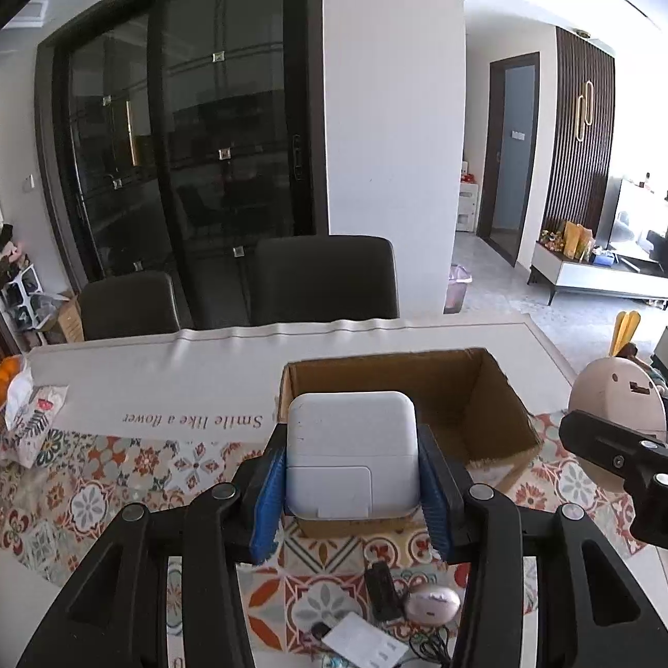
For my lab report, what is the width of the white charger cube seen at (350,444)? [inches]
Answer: Just about 1.6 inches.
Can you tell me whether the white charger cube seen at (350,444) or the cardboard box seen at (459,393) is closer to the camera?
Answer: Looks like the white charger cube.
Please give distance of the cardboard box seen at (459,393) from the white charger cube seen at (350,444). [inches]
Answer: Estimated: 12.0 inches.
